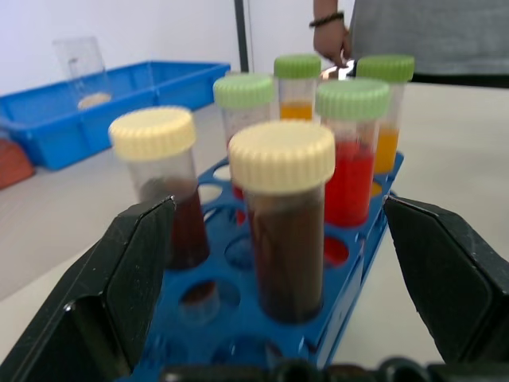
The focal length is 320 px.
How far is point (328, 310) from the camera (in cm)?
12.6
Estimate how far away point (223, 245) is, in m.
0.168
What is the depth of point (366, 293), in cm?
18.9
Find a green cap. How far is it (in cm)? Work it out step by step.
Location: (235, 91)
Opposite edges: (213, 91), (273, 91)
Span in pixels = 273 − 213 = 60 px
Actual span ≈ 3.4 cm
Depth = focal length × actual span ÷ span in pixels = 320 × 3.4 ÷ 60 = 18.1 cm
